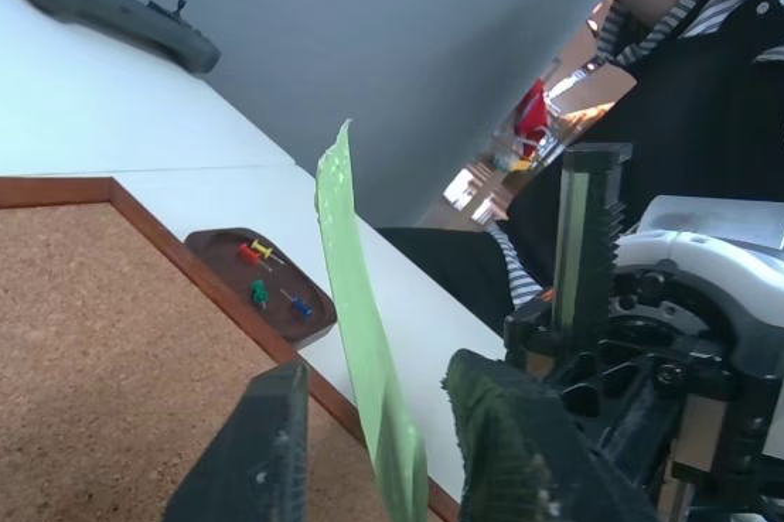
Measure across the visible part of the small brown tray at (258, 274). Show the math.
Actual span ≈ 9.4 cm
Opposite edges: (211, 229), (323, 336)
Span in pixels = √((323 - 211)² + (336 - 229)²) = 155 px
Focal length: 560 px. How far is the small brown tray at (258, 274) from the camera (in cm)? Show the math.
Distance from the camera = focal length · actual span / span in pixels = 560 · 9.4 / 155 = 34.0 cm
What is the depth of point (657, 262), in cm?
13.7
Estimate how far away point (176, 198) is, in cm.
37.2
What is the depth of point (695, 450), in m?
0.123
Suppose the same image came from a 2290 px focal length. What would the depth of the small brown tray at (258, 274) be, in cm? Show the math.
Distance from the camera = focal length · actual span / span in pixels = 2290 · 9.4 / 155 = 138.9 cm
